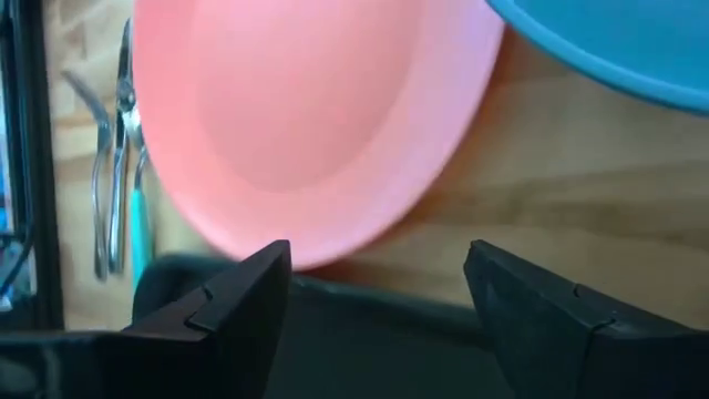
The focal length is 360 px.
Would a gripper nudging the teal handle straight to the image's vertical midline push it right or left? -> right
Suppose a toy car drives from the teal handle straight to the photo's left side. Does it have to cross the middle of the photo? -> no
